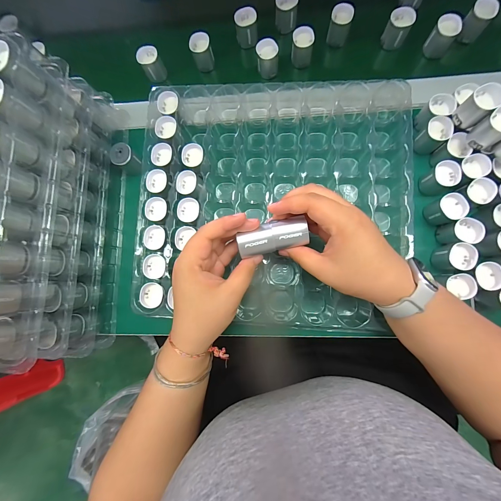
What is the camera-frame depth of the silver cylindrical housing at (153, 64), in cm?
37.3
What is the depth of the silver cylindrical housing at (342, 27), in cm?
35.2
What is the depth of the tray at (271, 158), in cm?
32.9
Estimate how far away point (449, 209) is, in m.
0.29
